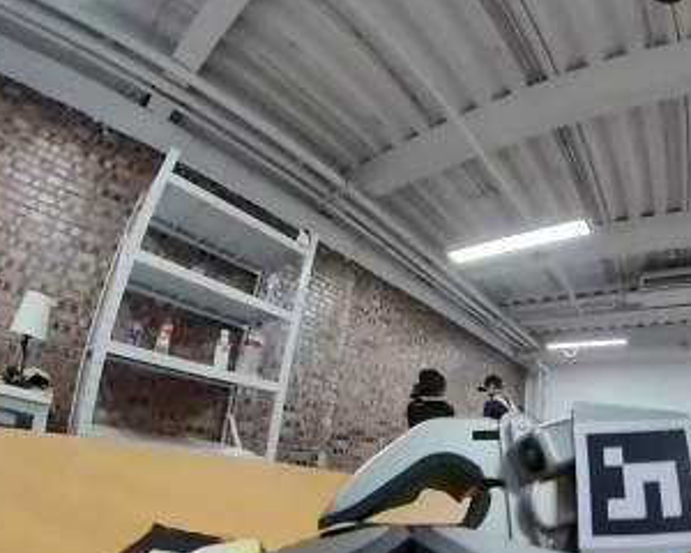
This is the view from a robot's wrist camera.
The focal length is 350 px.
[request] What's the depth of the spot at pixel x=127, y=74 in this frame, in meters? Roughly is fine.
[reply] 2.0 metres.
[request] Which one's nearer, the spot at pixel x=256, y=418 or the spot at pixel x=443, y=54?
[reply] The spot at pixel x=443, y=54.
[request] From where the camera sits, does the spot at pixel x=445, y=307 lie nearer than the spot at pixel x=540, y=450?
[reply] No.
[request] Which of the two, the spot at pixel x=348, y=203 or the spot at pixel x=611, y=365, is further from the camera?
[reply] The spot at pixel x=611, y=365.
